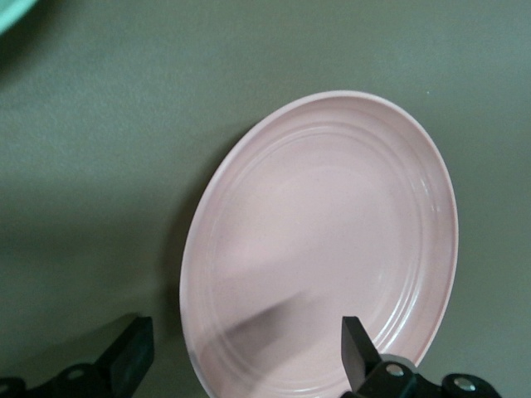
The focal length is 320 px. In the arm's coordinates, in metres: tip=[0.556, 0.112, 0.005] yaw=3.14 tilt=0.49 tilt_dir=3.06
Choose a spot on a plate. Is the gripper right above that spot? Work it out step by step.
Plate: pixel (319, 245)
Going straight down, the gripper lands at: (238, 313)
Error right in the picture ≈ 0.057 m
Error up in the picture ≈ 0.030 m
Picture right, in the arm's axes = (cos(yaw), sin(yaw)) = (cos(3.14), sin(3.14)) = (-1.000, 0.002)
Picture up, in the arm's axes = (-sin(yaw), cos(yaw)) = (-0.002, -1.000)
Move = error right × picture right + error up × picture up = 0.057 × (-1.000, 0.002) + 0.030 × (-0.002, -1.000) = (-0.057, -0.030) m
Target = tip + move = (0.556, 0.112) + (-0.057, -0.030) = (0.499, 0.082) m
Distance to move = √((-0.057)² + (-0.030)²) = 0.064 m
Lined up (within 0.02 m)? 0.064 ≥ 0.02, so no
